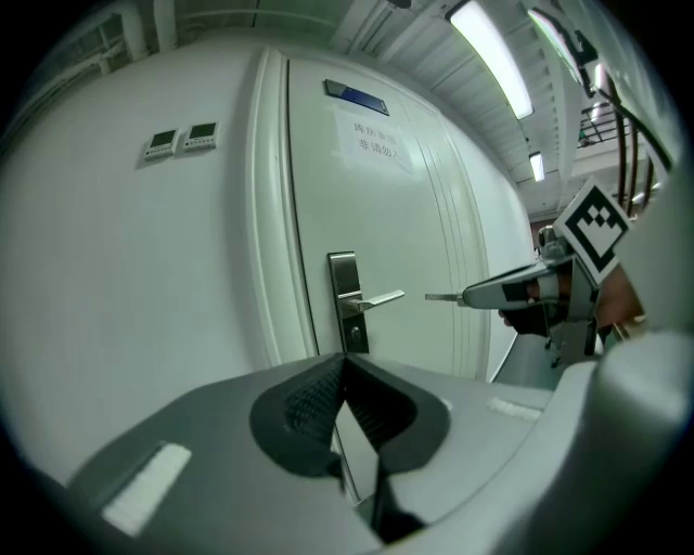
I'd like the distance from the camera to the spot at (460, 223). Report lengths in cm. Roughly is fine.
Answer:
approximately 66 centimeters
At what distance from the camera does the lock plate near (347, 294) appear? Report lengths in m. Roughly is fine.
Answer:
approximately 0.38 meters
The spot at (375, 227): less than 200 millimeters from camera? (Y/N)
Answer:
N
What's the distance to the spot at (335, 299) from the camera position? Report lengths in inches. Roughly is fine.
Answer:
approximately 15 inches
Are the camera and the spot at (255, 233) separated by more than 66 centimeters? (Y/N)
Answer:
N
